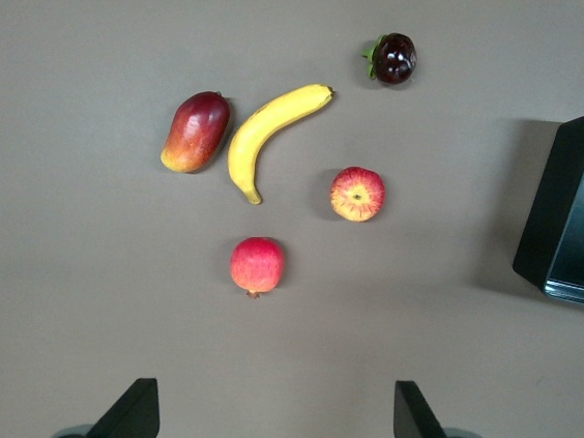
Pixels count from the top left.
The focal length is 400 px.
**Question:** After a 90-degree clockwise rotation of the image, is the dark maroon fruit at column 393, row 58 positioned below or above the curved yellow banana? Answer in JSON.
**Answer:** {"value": "below"}

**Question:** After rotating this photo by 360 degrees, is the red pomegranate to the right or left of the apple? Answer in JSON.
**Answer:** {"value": "left"}

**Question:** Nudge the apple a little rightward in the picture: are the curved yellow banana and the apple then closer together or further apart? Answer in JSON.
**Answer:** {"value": "further apart"}

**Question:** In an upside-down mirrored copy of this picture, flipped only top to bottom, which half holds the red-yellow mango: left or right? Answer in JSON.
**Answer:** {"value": "left"}

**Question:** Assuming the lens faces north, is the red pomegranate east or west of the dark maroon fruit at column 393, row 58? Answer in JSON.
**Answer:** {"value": "west"}

